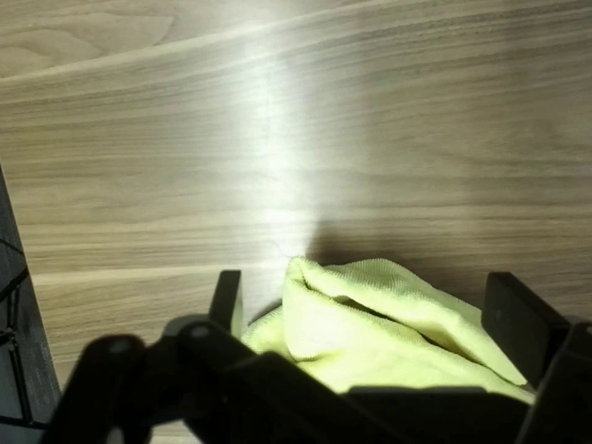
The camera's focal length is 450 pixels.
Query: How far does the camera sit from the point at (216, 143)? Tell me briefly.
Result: The point at (216, 143) sits 342 mm from the camera.
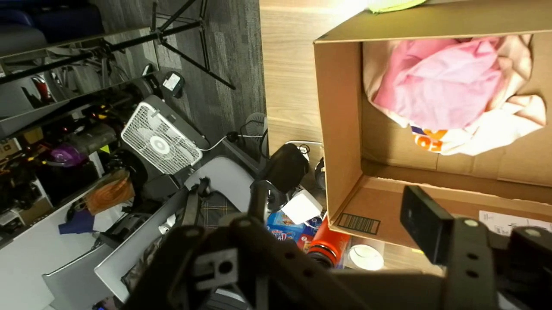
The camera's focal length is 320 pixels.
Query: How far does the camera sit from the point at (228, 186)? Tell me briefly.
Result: The point at (228, 186) sits 1469 mm from the camera.
